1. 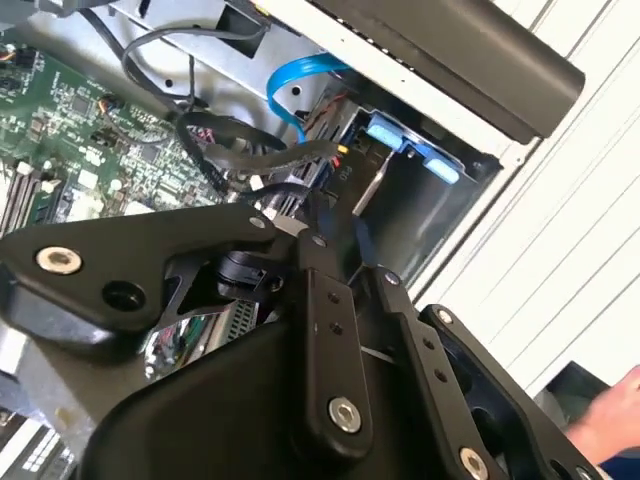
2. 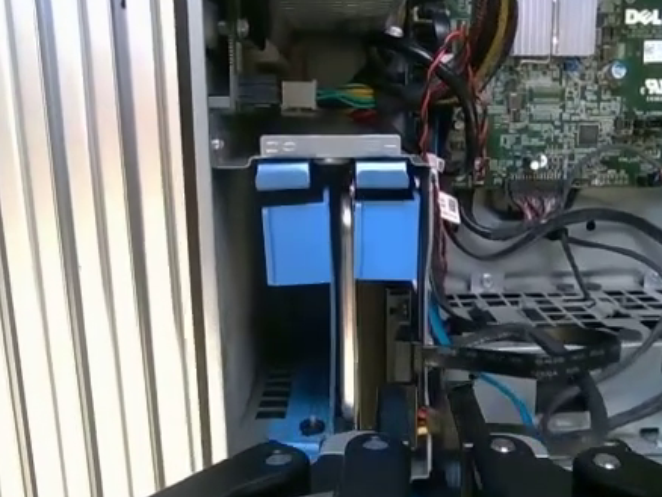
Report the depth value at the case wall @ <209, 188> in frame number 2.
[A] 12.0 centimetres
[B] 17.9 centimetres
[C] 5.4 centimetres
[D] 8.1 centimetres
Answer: [B]
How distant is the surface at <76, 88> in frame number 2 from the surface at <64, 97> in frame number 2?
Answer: 0.8 centimetres
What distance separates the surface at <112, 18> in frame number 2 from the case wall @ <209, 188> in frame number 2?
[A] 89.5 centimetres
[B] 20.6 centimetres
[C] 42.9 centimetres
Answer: [B]
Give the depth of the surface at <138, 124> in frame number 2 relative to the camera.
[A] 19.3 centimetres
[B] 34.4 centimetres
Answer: [B]
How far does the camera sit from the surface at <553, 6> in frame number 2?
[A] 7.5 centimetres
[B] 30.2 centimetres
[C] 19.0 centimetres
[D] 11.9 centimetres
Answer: [B]
